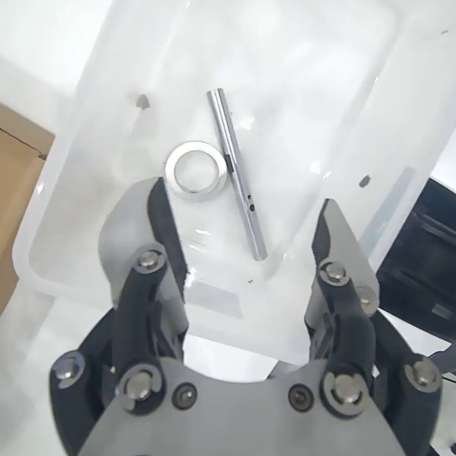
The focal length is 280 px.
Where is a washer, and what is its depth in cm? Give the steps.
Location: (191, 147)
Endpoints: (165, 171), (226, 171)
Size in the image = 226 - 165 = 61 px
Physical size ~ 5.3 cm
Distance from the camera = focal length * physical size / size in the image = 280 * 5.3 / 61 = 24.3 cm
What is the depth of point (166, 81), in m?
0.229
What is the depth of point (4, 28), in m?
0.200
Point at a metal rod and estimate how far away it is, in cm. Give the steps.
Location: (217, 99)
Endpoints: (214, 90), (261, 260)
Size in the image = sqrt((261 - 214)**2 + (260 - 90)**2) = 176 px
Physical size ~ 16.1 cm
Distance from the camera = focal length * physical size / size in the image = 280 * 16.1 / 176 = 25.6 cm
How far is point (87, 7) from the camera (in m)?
0.204
